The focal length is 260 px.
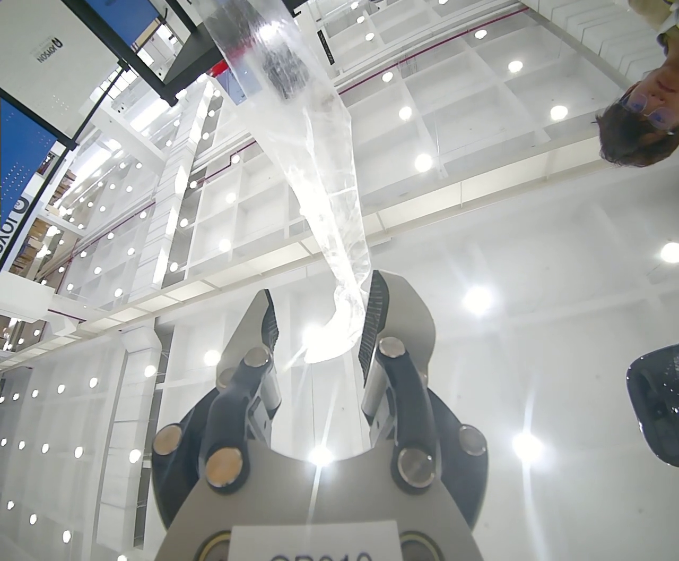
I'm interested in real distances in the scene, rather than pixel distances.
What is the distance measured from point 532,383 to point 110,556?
255.32 inches

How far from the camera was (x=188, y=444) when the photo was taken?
0.232ft

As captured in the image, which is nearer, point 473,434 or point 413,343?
point 473,434

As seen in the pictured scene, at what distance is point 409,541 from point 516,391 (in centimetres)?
333.4

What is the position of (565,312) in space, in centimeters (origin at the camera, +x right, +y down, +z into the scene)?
(253.0, 31.3, 261.7)

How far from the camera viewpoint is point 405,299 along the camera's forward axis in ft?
0.34

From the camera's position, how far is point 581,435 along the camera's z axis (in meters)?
2.27

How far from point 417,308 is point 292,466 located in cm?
6.7

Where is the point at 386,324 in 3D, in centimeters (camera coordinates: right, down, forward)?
(2.0, 1.6, 9.4)

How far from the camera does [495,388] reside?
263.4 centimetres

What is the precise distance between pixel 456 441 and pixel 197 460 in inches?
2.78

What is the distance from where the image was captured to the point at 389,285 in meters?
0.10

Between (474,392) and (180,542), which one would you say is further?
(474,392)

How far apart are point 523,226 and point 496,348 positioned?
154.5 centimetres

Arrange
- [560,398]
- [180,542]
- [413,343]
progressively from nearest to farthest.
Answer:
[180,542], [413,343], [560,398]

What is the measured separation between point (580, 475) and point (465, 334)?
1.61 meters

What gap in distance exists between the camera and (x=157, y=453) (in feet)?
0.22

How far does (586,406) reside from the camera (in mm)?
2323

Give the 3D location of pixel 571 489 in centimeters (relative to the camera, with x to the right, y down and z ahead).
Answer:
(227.7, 192.9, 218.8)

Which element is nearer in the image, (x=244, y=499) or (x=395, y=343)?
(x=244, y=499)

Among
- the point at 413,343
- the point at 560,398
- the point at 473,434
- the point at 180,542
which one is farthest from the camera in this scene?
the point at 560,398

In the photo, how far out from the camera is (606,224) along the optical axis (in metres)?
2.70

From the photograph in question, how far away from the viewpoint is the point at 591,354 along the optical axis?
2.43 m
